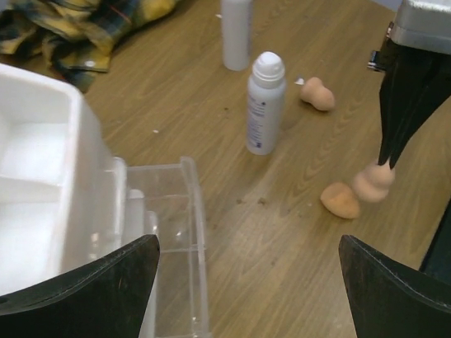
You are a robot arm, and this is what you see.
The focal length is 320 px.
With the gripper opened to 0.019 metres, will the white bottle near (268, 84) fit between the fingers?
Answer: No
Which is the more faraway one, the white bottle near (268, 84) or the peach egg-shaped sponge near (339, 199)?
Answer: peach egg-shaped sponge
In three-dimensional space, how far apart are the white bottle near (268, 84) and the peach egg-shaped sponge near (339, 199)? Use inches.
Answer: 6.5
